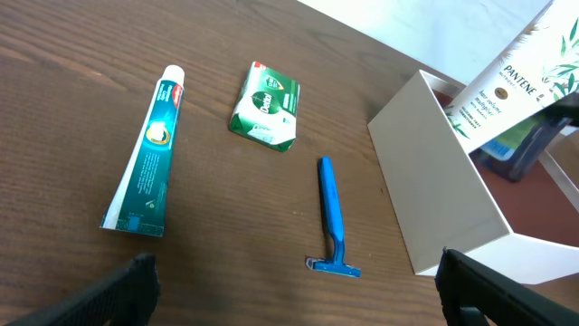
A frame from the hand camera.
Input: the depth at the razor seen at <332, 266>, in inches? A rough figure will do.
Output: 9 inches.
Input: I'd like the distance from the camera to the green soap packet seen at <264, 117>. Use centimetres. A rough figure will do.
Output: 25 centimetres.
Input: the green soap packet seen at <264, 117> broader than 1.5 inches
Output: Yes.
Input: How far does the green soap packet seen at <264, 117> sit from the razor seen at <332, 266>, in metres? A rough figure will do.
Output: 0.13 metres.
